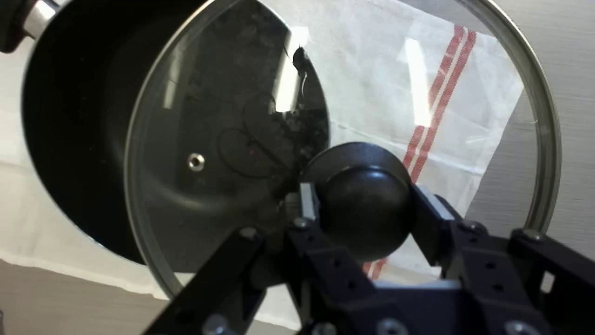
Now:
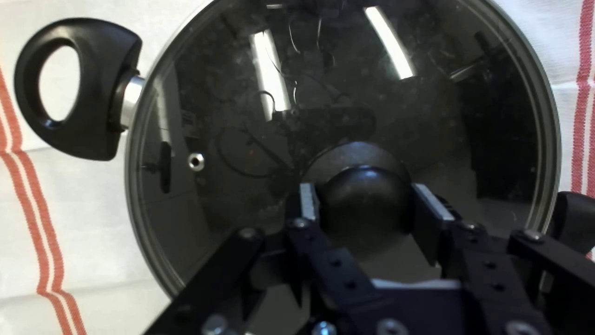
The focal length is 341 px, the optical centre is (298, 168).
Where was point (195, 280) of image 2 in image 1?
on the gripper
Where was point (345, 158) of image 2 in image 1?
moved
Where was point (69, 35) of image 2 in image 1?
out of view
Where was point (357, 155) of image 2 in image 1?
moved
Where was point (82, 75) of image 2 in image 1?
out of view
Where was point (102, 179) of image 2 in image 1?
[14, 68]
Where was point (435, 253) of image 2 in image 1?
on the gripper
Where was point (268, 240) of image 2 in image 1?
on the gripper
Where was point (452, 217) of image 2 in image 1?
on the gripper
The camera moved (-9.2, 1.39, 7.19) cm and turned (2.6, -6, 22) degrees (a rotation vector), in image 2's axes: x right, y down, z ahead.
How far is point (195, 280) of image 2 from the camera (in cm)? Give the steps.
Same point in image 1: it moves with the camera, so can't triangulate
Depth ≈ 9.5 cm
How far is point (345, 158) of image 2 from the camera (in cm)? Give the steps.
Same point in image 1: it moved, so can't triangulate
Depth ≈ 17.0 cm
